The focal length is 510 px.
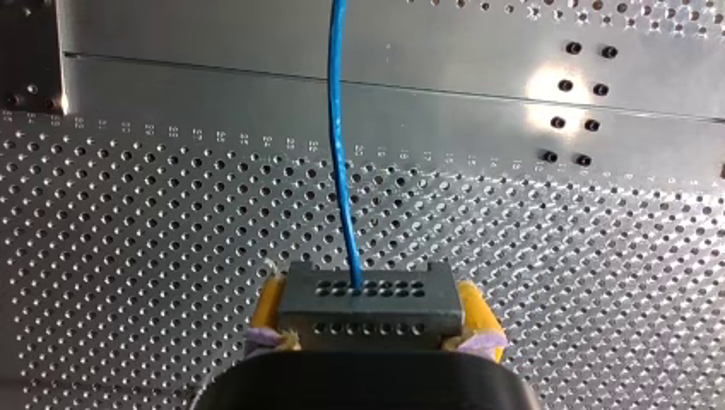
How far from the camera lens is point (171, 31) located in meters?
0.417

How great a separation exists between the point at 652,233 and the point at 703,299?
92 mm

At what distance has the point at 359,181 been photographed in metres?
0.458

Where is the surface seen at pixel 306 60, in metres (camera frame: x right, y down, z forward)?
(-0.048, -0.131, 0.425)

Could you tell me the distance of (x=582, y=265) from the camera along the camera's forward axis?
0.485 metres

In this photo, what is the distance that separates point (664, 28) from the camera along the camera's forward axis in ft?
1.377

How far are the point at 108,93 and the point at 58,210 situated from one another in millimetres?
119

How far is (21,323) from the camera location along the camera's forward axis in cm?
49.7

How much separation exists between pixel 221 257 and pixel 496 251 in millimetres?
256

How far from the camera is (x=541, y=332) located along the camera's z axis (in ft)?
1.660

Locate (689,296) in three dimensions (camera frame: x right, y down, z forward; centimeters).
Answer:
(31.2, 7.4, 49.6)

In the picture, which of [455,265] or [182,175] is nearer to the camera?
[182,175]

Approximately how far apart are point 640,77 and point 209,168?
374mm

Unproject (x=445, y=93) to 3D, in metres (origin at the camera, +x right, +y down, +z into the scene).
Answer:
(0.068, -0.107, 0.436)

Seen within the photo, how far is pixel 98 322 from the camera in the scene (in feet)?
1.634

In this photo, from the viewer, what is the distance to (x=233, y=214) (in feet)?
1.527

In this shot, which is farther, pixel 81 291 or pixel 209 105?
pixel 81 291

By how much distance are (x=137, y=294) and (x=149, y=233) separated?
6.4 cm

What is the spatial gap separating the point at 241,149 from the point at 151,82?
0.090m

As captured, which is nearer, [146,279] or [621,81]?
[621,81]

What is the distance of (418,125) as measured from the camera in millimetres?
442
